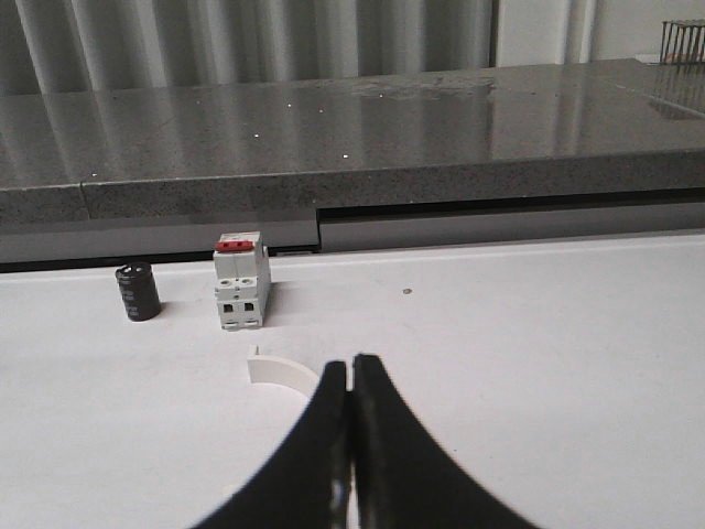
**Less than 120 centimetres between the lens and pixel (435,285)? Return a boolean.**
true

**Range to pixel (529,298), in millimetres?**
489

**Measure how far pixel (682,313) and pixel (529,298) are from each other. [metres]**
0.120

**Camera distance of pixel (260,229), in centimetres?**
58.7

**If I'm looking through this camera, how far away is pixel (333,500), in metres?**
0.067

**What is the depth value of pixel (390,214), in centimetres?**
58.7

